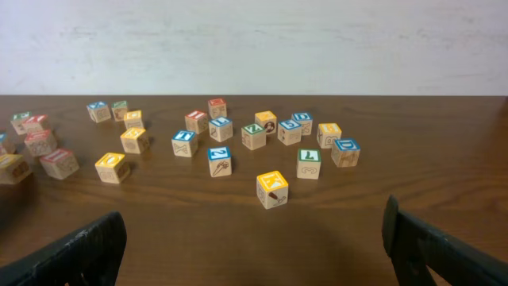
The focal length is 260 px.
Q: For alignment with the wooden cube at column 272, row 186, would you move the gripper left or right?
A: Right
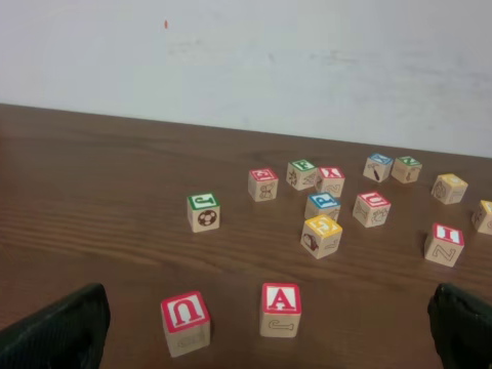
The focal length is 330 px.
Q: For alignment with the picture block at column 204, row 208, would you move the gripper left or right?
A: Left
